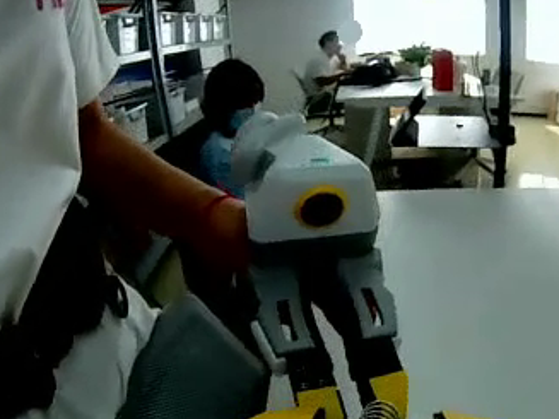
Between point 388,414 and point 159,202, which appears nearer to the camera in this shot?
point 388,414

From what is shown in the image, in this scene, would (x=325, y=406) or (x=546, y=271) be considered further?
(x=546, y=271)

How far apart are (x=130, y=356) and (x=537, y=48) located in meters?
4.99

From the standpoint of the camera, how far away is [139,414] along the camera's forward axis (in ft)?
0.94

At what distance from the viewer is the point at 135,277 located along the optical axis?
1882 mm

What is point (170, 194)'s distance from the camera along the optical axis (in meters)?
0.30

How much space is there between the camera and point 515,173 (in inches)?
100.52

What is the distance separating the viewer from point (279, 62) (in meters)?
4.26

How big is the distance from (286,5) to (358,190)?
447.8 centimetres

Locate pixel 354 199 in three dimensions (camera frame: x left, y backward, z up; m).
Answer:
(-0.039, -0.185, 0.005)

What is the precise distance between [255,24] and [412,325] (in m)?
4.45

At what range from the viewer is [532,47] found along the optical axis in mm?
3395

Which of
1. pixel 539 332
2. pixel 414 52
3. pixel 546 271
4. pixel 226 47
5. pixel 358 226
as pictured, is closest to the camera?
pixel 358 226

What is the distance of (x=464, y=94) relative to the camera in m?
2.02

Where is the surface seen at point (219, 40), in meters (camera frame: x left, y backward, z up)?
(0.634, -3.130, 1.571)

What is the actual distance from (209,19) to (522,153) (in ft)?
10.49

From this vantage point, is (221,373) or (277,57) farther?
(277,57)

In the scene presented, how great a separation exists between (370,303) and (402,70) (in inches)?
123.23

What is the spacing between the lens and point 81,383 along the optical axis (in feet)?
0.64

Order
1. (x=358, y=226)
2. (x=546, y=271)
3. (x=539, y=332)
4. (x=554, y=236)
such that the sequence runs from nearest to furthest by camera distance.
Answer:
(x=358, y=226), (x=539, y=332), (x=546, y=271), (x=554, y=236)

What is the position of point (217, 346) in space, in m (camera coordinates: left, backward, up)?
(0.077, -0.397, -0.155)

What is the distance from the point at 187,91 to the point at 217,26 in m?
0.84

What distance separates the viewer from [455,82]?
6.954 feet
